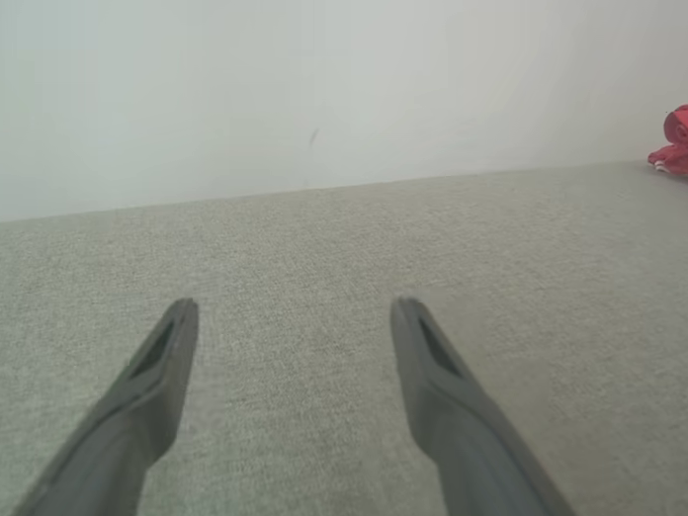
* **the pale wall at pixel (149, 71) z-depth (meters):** 0.44
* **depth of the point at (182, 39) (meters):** 0.44
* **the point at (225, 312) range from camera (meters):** 0.20
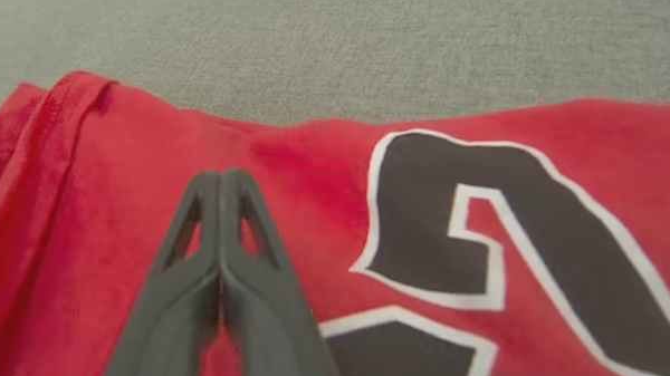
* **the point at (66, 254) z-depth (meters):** 0.15
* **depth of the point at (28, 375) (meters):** 0.13
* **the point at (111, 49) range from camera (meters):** 0.29
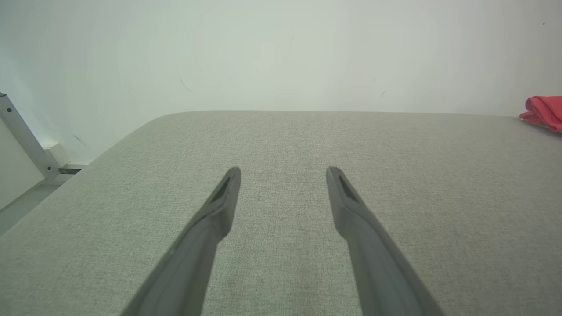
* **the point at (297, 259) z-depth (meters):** 0.19
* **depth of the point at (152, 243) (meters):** 0.21
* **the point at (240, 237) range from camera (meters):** 0.21
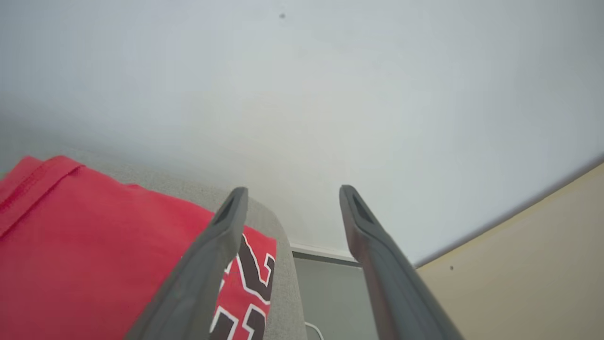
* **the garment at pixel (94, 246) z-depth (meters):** 0.14
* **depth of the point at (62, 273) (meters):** 0.13
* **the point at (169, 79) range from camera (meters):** 0.33
